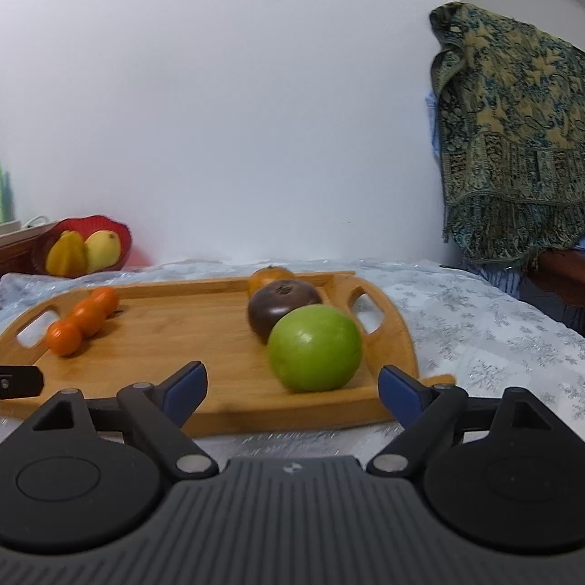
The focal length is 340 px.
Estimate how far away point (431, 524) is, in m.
0.04
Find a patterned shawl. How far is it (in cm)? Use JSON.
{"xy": [524, 166], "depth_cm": 60.2}
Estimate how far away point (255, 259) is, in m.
0.75
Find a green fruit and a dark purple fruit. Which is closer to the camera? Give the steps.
Green fruit: at (314, 345), depth ~ 19.0 cm
Dark purple fruit: at (281, 296), depth ~ 27.3 cm
Compare the depths: 19.0 < 27.3
Closer to the camera: green fruit
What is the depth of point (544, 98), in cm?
56.0
